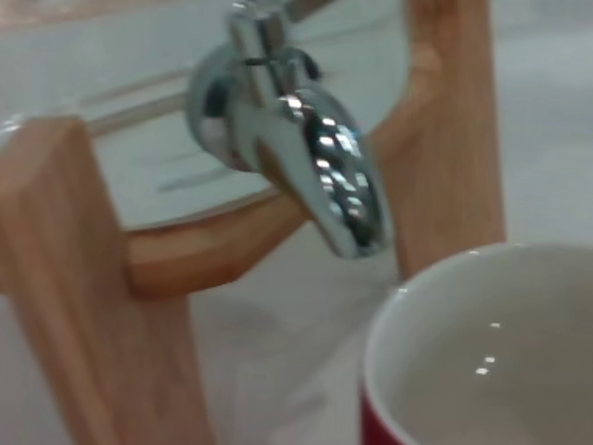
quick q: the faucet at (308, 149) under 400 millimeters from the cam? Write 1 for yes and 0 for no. 1
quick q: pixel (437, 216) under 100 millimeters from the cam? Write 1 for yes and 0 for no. 0
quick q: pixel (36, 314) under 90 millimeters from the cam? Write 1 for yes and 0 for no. 0
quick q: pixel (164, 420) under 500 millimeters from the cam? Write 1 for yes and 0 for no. 1
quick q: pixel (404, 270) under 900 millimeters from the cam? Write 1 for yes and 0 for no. 1
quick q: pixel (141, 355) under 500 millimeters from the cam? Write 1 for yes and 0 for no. 1
